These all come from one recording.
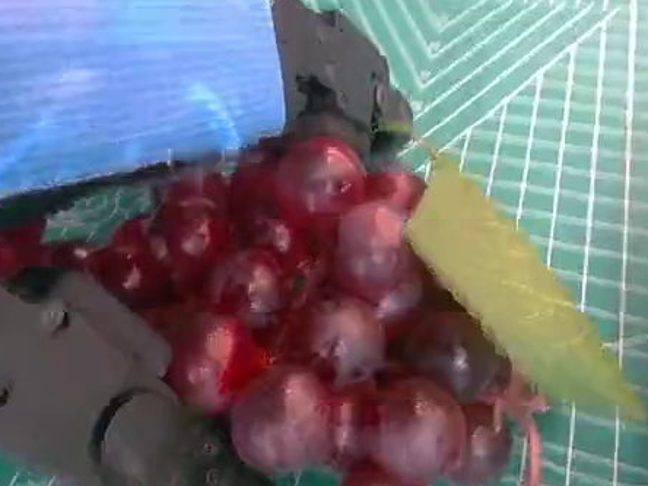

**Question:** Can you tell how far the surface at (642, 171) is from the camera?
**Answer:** It's about 172 millimeters away.

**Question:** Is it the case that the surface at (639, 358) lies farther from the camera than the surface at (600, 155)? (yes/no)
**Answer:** no

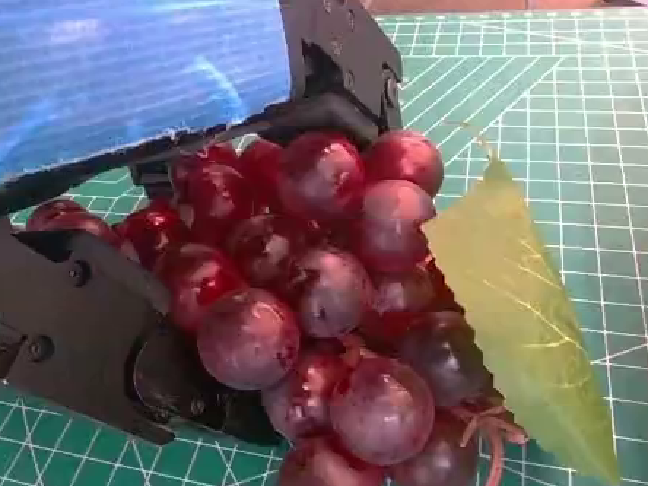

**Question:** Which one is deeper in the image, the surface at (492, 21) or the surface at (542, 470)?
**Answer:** The surface at (492, 21) is farther.

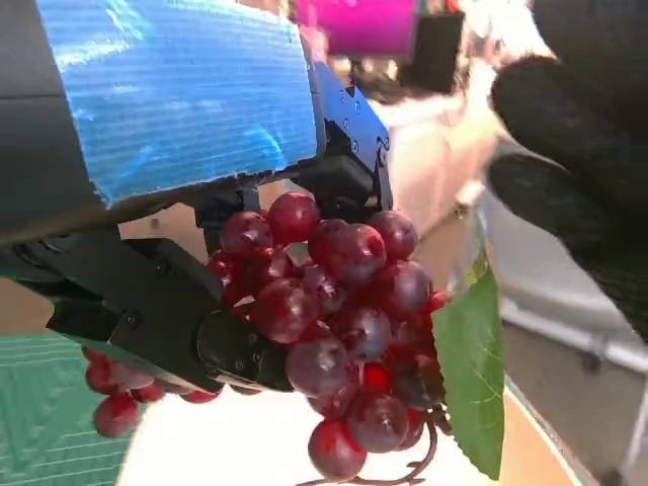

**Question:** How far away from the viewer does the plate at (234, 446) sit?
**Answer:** Somewhere near 267 millimeters.

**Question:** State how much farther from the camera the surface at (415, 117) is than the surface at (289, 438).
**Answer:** It's 1500 millimeters deeper.

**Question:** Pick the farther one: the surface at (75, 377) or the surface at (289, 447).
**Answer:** The surface at (75, 377) is the more distant one.

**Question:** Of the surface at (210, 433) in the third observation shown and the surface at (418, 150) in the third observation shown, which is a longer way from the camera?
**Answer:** It's the surface at (418, 150) in the third observation shown.

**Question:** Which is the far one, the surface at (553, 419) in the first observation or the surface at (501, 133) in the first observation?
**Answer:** The surface at (501, 133) in the first observation is further.

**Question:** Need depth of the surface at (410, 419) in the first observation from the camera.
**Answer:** Around 93 millimeters.

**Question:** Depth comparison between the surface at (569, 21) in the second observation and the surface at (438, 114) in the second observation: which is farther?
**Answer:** The surface at (569, 21) in the second observation is farther.

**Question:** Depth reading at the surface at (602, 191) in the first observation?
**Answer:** Approximately 168 millimeters.

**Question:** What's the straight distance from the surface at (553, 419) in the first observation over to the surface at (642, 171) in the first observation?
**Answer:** It comes to 85 millimeters.

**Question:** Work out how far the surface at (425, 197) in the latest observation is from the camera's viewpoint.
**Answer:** Its depth is about 2194 millimeters.

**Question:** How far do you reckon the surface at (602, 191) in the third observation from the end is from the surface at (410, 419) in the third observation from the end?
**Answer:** About 108 millimeters, straight-line.

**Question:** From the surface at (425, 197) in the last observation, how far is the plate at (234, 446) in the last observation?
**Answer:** Roughly 2067 millimeters.

